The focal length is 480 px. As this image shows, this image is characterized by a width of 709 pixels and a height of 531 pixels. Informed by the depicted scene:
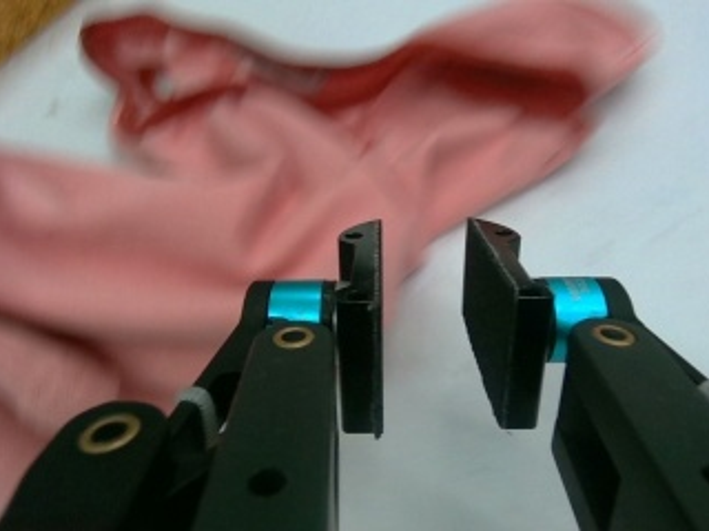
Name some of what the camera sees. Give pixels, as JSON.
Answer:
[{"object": "garment", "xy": [182, 266]}]

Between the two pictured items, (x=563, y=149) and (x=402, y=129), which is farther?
(x=402, y=129)

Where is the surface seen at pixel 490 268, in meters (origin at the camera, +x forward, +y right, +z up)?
(0.092, 0.027, -0.001)

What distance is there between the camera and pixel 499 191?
0.173 metres

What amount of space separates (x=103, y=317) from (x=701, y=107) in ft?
0.721

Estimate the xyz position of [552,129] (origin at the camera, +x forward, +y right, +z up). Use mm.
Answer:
(180, 76, 52)

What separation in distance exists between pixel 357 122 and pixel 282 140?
0.033 meters

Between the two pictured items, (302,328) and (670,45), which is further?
(670,45)

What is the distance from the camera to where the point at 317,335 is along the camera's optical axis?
72 millimetres

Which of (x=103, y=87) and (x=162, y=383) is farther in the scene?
(x=103, y=87)

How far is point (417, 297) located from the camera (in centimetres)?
16.1

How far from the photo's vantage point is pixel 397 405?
143 millimetres

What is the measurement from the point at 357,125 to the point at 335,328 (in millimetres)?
146

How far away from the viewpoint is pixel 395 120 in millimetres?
201

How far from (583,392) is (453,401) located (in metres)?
0.076

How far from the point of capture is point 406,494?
0.128m

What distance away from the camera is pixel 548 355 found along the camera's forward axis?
0.260 ft

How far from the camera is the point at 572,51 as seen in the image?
0.183m
